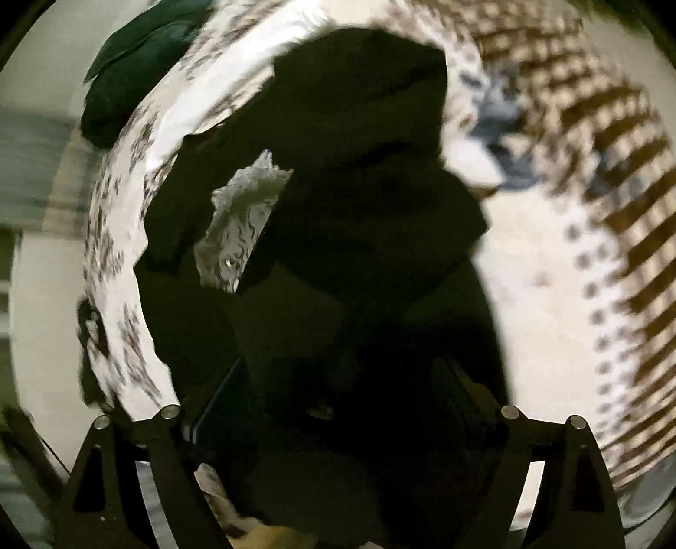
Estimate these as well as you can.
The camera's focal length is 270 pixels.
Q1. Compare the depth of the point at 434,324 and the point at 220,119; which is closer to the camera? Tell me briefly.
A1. The point at 434,324 is the nearer one.

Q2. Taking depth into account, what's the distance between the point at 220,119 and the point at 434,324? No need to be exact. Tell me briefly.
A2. Best guess: 39 cm.

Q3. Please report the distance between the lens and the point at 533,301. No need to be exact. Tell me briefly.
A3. Estimated at 14 cm.

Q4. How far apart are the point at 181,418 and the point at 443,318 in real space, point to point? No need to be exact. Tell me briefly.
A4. ~15 cm

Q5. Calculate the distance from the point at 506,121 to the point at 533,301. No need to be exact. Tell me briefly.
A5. Looks like 14 cm.

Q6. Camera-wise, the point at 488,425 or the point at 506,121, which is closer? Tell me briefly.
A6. It's the point at 488,425.

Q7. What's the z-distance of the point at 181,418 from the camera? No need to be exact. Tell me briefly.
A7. It's about 6 cm away.

